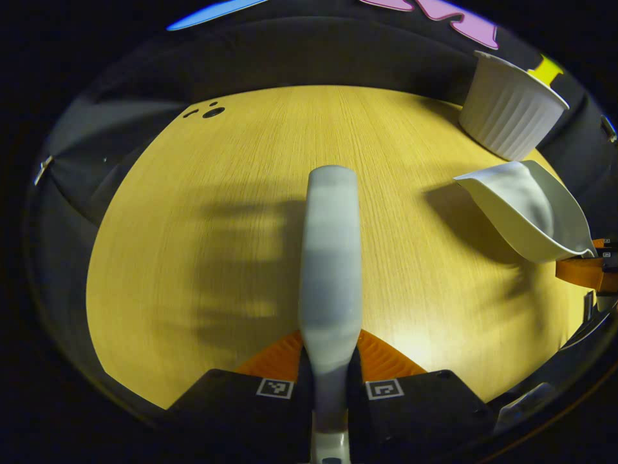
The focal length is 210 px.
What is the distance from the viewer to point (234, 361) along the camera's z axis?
13.6cm

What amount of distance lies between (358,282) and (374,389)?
0.066m

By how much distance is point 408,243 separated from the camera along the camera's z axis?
179 mm

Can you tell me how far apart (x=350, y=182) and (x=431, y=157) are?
19.2cm

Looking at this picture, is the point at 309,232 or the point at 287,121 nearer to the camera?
the point at 309,232

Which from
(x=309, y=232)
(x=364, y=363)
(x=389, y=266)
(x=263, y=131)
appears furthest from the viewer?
(x=263, y=131)

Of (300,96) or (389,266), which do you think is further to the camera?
(300,96)

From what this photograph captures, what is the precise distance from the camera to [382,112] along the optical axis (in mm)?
303

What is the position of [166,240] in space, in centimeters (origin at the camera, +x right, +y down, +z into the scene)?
(-16.8, 1.0, 20.0)

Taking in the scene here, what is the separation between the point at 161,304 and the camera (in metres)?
0.163

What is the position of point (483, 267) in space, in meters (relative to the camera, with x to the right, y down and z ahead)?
(0.183, 0.041, 0.157)

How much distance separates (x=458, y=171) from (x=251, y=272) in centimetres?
30.1

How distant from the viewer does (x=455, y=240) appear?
17.6 cm

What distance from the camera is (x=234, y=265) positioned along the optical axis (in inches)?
7.13

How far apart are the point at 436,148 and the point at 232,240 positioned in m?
0.316

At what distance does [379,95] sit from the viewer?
1.153ft

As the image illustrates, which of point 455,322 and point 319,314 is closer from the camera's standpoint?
point 319,314

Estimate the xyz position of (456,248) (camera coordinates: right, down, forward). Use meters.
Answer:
(0.150, 0.018, 0.172)

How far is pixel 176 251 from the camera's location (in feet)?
0.631

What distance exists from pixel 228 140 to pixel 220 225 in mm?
178

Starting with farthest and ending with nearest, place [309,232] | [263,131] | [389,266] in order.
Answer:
[263,131], [389,266], [309,232]

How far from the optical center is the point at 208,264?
0.599ft

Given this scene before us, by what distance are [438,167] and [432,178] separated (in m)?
0.033
